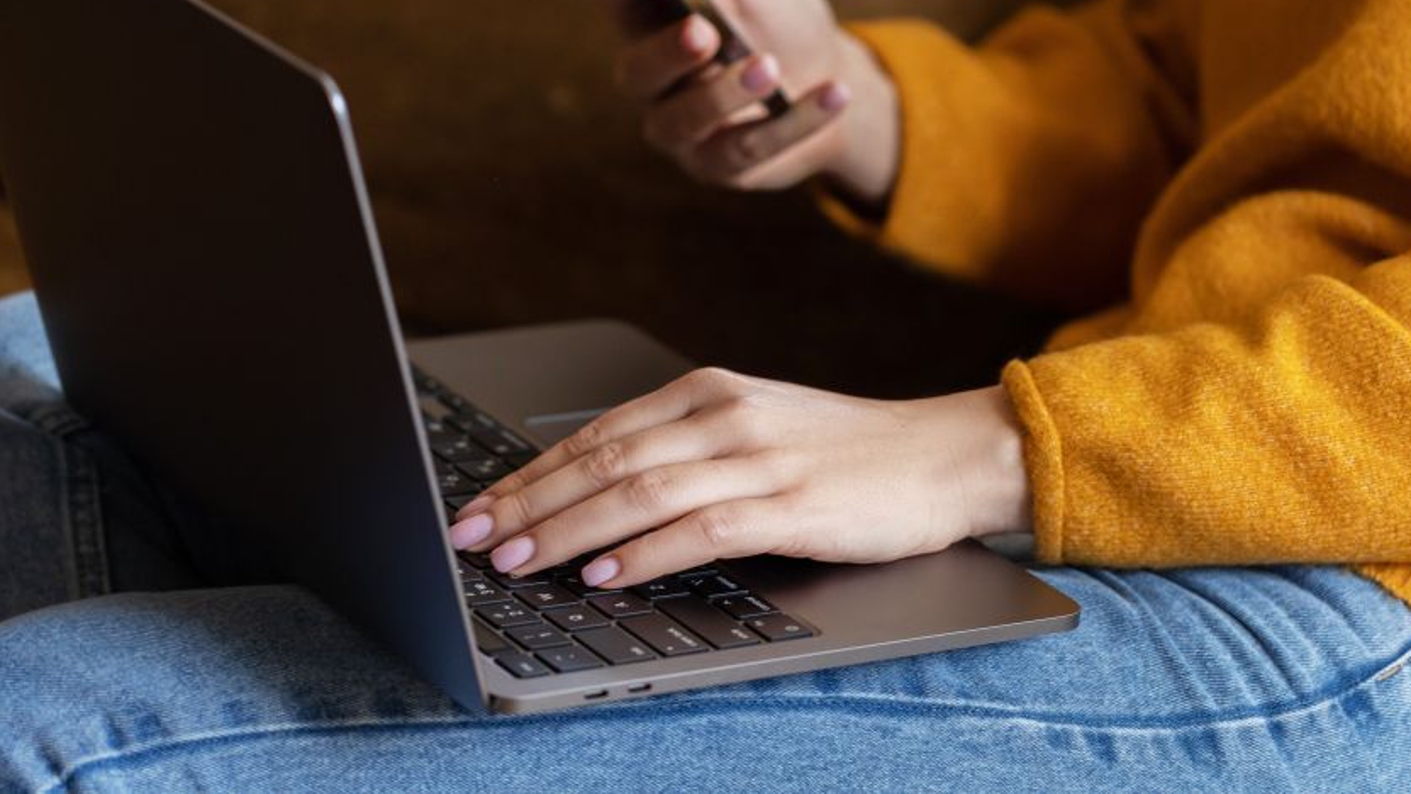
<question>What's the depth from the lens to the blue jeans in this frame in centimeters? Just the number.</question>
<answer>90.7</answer>
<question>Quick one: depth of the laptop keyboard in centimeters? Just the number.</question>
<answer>94.0</answer>
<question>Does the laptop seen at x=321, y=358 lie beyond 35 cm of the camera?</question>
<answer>yes</answer>
